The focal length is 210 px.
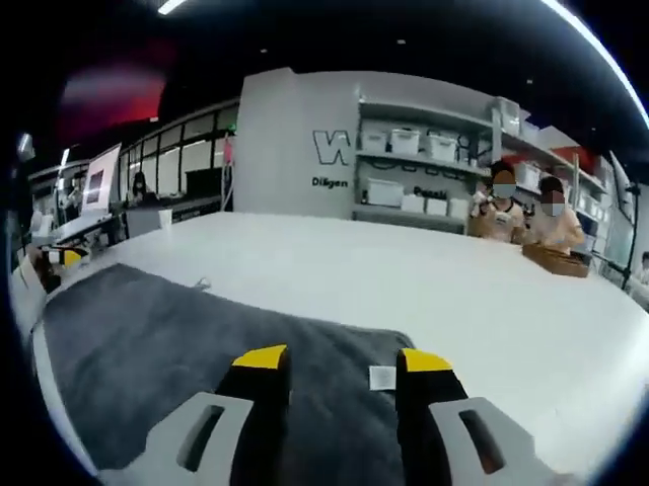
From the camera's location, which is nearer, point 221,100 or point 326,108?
point 326,108

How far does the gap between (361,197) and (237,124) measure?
2.092 m

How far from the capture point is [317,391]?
0.561 ft

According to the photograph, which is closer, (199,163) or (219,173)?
(219,173)

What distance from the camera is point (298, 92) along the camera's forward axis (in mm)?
2287

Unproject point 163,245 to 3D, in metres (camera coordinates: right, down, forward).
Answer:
(-0.551, -0.022, 0.526)

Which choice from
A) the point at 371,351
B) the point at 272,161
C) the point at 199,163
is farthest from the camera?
the point at 199,163

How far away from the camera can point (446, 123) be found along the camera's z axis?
1920 mm

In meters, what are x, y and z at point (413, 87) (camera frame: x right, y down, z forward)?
(1.006, -2.146, 2.046)

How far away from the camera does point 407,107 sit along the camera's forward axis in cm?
172.3

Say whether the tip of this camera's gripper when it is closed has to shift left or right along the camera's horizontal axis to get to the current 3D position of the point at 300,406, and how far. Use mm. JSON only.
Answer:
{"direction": "left", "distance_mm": 42}

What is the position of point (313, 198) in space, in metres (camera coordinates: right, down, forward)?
(-0.285, -0.696, 2.731)

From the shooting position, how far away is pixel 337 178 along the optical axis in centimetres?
260.7

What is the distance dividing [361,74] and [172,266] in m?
3.037

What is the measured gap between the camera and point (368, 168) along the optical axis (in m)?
2.493

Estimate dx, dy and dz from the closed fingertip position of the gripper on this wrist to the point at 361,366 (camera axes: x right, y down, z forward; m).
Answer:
(0.016, 0.066, 0.077)

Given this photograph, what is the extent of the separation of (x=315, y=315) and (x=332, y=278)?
0.413ft

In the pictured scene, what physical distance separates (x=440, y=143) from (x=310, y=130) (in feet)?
5.316

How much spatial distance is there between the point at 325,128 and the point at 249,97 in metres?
1.264

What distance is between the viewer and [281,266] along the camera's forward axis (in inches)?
17.78

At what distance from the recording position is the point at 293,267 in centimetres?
45.1

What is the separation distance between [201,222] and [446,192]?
2.626 m

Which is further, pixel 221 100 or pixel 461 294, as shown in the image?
pixel 221 100

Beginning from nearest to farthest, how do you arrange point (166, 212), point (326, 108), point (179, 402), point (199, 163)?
point (179, 402)
point (166, 212)
point (326, 108)
point (199, 163)

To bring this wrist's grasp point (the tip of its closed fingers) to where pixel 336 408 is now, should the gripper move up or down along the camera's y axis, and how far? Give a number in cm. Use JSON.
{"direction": "down", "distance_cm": 8.2}

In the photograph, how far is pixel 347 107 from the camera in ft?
7.538

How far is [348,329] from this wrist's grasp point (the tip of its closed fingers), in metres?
0.144
